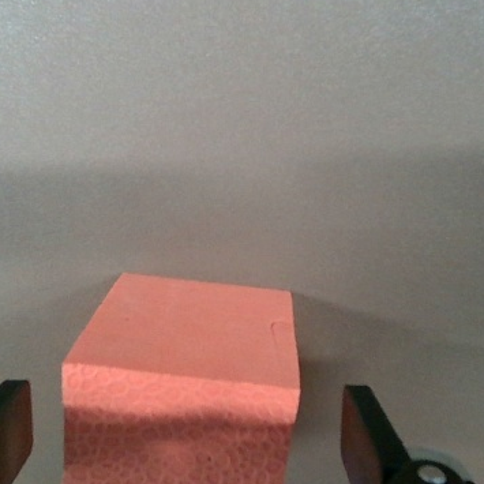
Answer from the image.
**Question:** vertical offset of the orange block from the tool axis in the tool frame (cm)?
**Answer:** Up 2.3 cm

